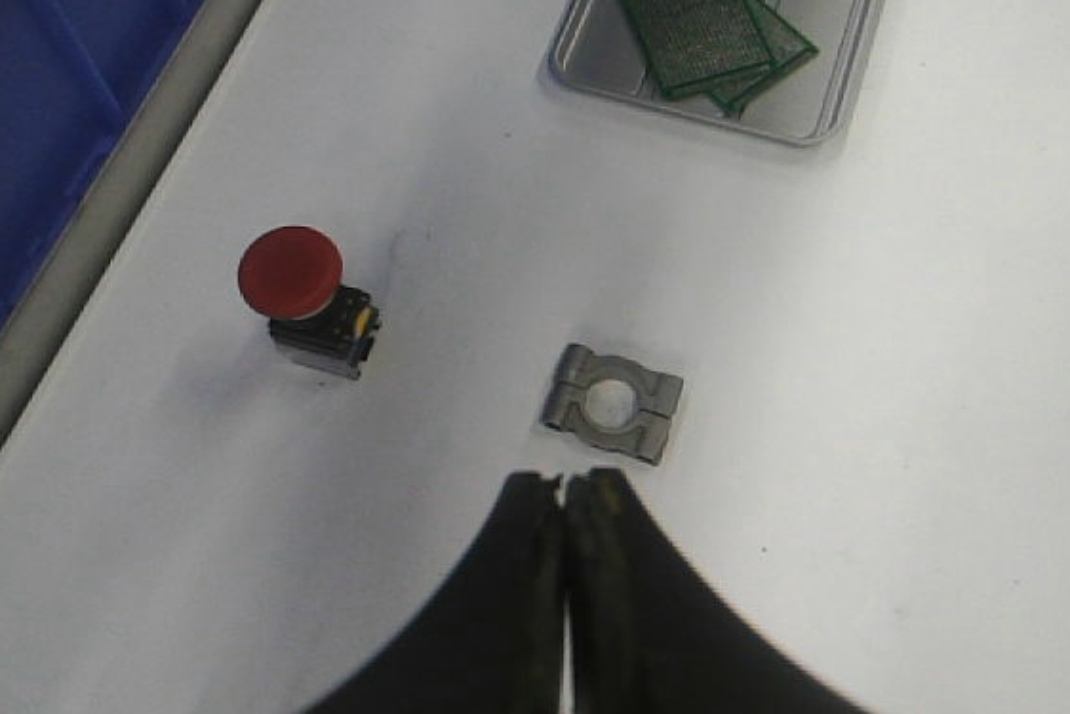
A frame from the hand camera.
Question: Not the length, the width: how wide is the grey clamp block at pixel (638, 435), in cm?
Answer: approximately 5.1 cm

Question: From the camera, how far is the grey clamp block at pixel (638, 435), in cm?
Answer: approximately 38.8 cm

